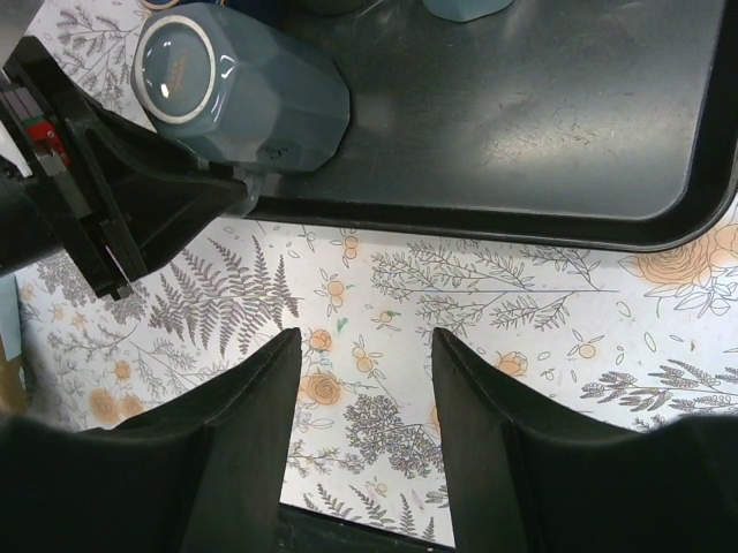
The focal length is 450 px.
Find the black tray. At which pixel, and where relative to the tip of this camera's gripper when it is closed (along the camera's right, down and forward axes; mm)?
[519, 115], offset (90, -117, 117)

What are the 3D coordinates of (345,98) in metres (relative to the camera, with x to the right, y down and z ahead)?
(-0.015, -0.117, 0.288)

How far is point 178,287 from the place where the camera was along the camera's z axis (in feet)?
1.267

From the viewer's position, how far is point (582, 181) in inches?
10.24

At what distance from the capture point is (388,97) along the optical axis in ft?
0.956

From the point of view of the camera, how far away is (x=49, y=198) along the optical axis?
0.172 metres

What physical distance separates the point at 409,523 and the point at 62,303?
38.5 cm

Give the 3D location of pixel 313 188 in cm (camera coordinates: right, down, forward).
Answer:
(-4.0, -6.6, 32.1)

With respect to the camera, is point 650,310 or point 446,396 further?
point 650,310

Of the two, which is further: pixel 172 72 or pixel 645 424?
pixel 645 424

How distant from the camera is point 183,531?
63 mm

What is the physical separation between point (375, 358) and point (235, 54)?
0.707 ft

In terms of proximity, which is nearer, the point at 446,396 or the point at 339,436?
the point at 446,396

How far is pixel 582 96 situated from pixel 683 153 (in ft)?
0.201

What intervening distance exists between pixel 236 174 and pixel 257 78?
74 mm

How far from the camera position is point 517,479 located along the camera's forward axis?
0.209ft

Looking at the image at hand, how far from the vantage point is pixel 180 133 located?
0.710 ft

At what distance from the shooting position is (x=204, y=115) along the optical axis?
0.686 feet
